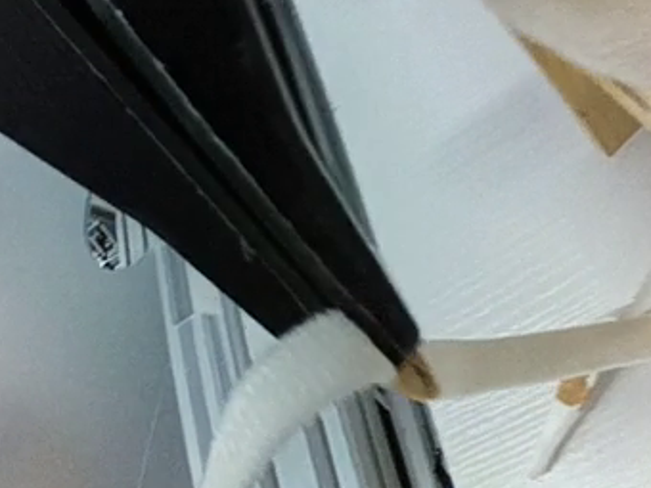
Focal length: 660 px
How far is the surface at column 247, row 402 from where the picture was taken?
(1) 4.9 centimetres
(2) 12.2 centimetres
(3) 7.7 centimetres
(3) 7.7 centimetres
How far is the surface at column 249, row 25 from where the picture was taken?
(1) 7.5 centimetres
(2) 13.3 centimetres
(1) 7.5 centimetres
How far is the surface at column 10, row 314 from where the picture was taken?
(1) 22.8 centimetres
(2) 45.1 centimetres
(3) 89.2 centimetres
(2) 45.1 centimetres
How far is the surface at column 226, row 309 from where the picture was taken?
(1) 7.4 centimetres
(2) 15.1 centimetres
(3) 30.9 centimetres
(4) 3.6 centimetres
(3) 30.9 centimetres
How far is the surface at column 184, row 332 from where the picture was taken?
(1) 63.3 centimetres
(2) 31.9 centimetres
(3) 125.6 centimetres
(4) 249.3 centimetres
(2) 31.9 centimetres
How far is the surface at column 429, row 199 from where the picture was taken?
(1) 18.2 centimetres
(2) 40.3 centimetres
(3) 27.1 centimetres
(3) 27.1 centimetres
